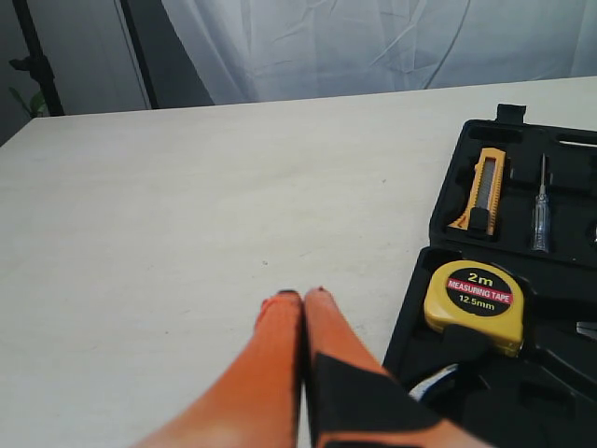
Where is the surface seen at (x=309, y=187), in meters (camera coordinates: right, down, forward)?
(0.014, -0.018, 0.500)

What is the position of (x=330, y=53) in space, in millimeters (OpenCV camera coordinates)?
(60, -263, 810)

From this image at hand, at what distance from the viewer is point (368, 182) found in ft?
1.640

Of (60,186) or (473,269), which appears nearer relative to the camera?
(473,269)

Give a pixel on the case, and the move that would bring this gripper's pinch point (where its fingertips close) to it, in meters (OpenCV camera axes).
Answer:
[417, 309], offset (0.082, 0.042, 0.201)

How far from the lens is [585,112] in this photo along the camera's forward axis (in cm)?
60.4

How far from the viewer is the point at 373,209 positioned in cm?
46.0

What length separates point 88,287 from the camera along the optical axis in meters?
0.388

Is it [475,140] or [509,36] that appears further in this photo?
[509,36]

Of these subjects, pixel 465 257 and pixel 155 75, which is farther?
pixel 155 75

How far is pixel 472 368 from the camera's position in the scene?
281mm

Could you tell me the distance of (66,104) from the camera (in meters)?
1.028

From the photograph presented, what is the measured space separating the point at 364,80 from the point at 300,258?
0.524 metres

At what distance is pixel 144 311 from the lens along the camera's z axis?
0.363 metres

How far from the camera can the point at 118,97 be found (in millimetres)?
1050

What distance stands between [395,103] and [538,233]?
33.2 centimetres

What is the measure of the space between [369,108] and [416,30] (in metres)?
0.226

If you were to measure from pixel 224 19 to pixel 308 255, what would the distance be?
54.0cm
